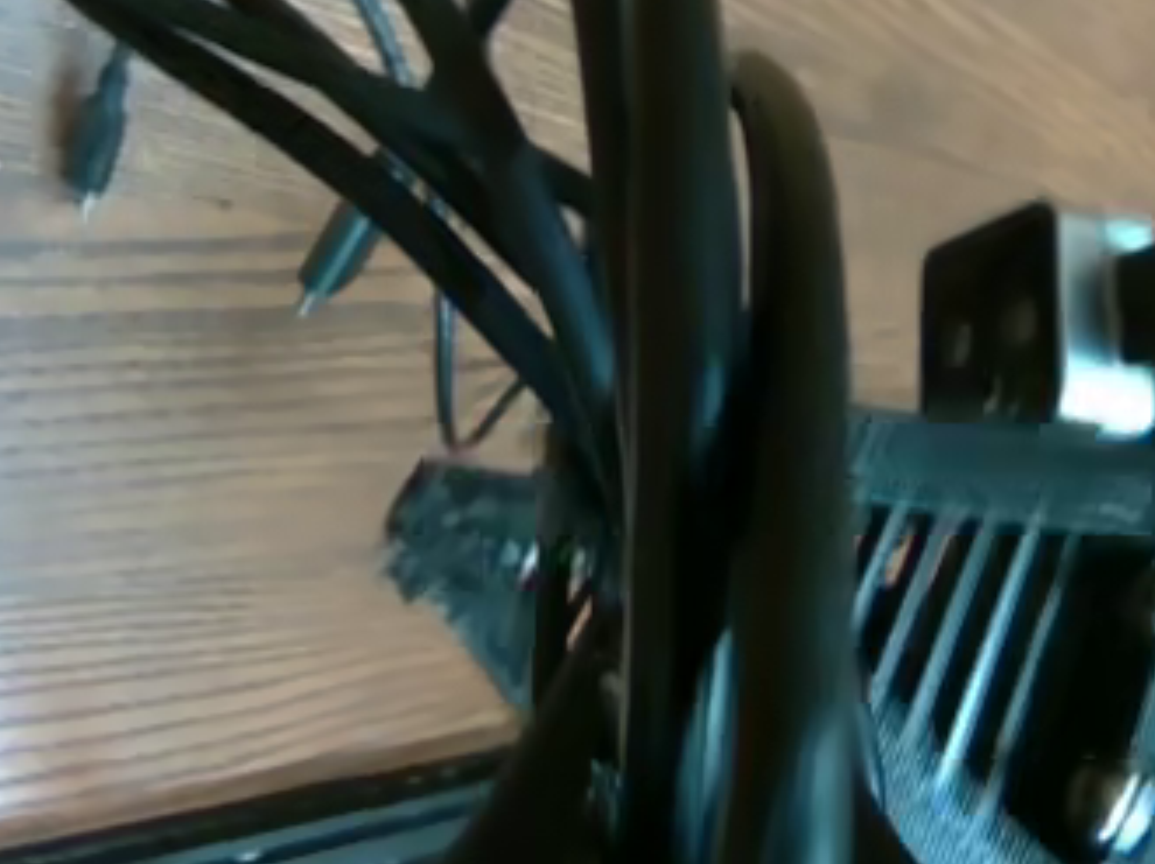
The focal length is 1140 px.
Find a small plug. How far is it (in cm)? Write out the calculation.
Location: (99, 113)
Edge pixels: (77, 202), (113, 60)
Span in the image = sqrt((113 - 77)^2 + (202 - 60)^2) = 146 px
Real span ≈ 4.0 cm
Distance from the camera = focal length * real span / span in the image = 1140 * 4.0 / 146 = 31.2 cm
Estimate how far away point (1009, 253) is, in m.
0.208
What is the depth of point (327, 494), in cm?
38.5
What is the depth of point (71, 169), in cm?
30.3
